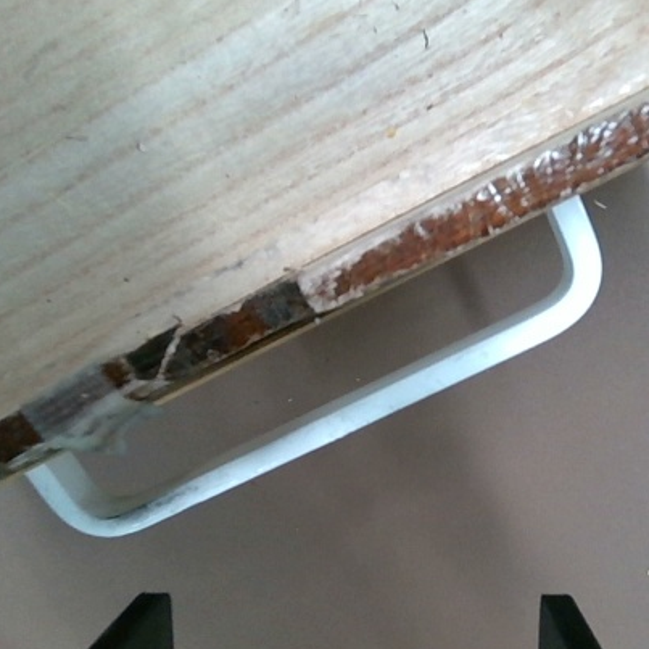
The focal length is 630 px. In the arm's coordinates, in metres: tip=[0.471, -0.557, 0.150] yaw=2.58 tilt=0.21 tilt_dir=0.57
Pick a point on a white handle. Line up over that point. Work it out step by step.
White handle: at (100, 514)
Going straight down, the gripper lands at: (404, 418)
Offset right in the picture ~ -0.076 m
Offset up in the picture ~ 0.021 m (as if seen from straight overhead; perspective puts the point's pixel below the landing spot)
Picture right, in the arm's axes = (cos(yaw), sin(yaw)) = (cos(2.58), sin(2.58)) = (-0.846, 0.533)
Picture up, in the arm's axes = (-sin(yaw), cos(yaw)) = (-0.533, -0.846)
Move = offset right * picture right + offset up * picture up = -0.076 * (-0.846, 0.533) + 0.021 * (-0.533, -0.846) = (0.053, -0.058) m
Target = tip + move = (0.471, -0.557) + (0.053, -0.058) = (0.524, -0.615) m
Length of the move = sqrt(0.053**2 + (-0.058)**2) = 0.079 m
Lined up before moving (within 0.02 m)? 0.079 >= 0.02, so no
